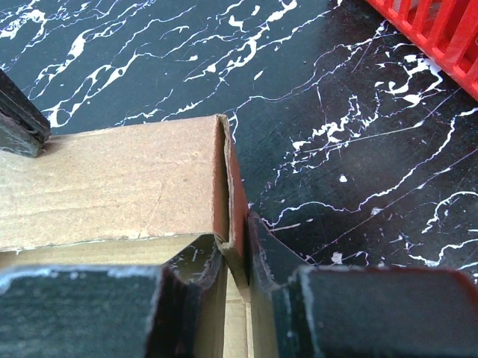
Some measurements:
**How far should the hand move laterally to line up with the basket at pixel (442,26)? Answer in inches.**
4.6 inches to the right to line up with the basket at pixel (442,26).

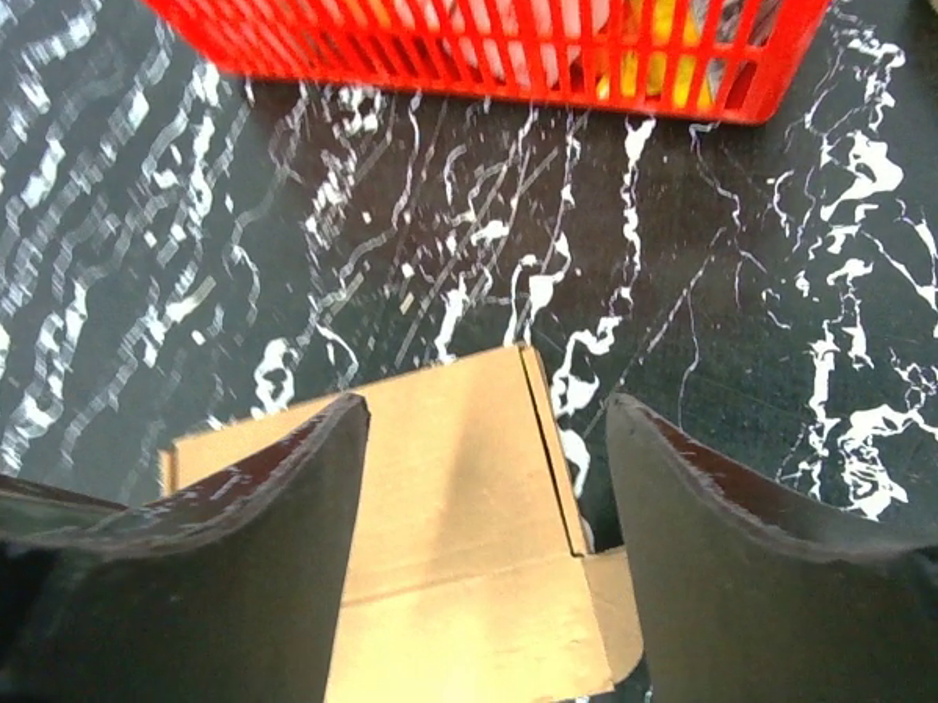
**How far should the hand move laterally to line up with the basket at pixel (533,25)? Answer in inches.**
0.8 inches to the right to line up with the basket at pixel (533,25).

